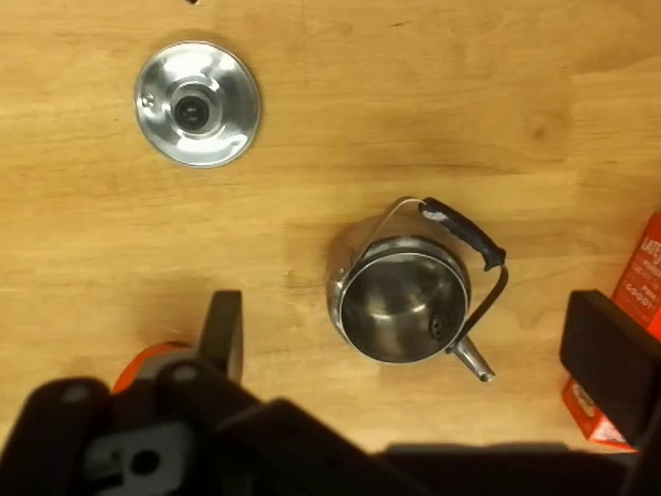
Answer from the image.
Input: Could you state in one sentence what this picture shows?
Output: The picture shows a wooden surface viewed from above, holding an uncovered metal kettle, its separate lid and a partly visible red box, with a dark gripper in the foreground.
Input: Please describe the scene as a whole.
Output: A metal kettle with a black handle grip stands on a light wooden surface, and a round metal lid with a dark knob lies apart from it. A red box with pale lettering is partly visible at the right edge, and part of an orange-red object appears at the lower left. Dark gripper parts extend into the lower portion of the view.
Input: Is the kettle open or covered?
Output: The kettle is open.
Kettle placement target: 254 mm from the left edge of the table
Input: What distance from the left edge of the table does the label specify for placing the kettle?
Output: The label specifies 254 mm.
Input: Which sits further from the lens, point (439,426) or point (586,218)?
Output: point (439,426)
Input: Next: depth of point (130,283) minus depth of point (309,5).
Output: 8.4 centimetres
